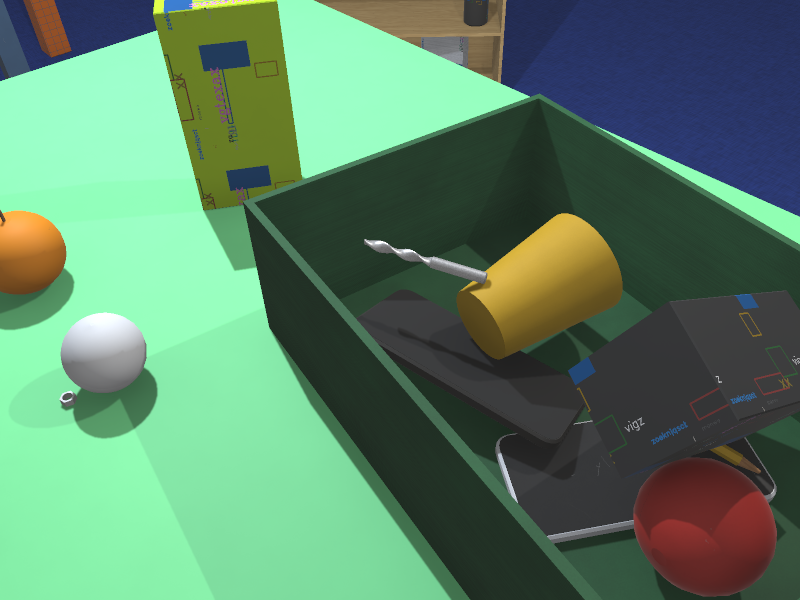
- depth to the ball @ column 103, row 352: 0.496 m
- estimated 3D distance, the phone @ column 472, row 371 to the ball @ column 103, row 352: 0.248 m
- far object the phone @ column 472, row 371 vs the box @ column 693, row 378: the phone
